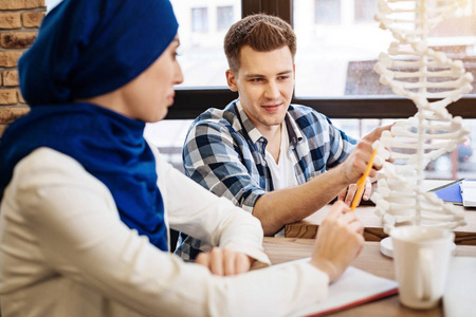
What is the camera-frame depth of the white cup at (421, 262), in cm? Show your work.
Edge pixels: (420, 226), (420, 308)
Real size across the view ≈ 13.3 cm
Size in pixels = 308 − 226 = 82 px
Focal length ≈ 540 px
Distance = focal length × real size / size in pixels = 540 × 13.3 / 82 = 87.6 cm
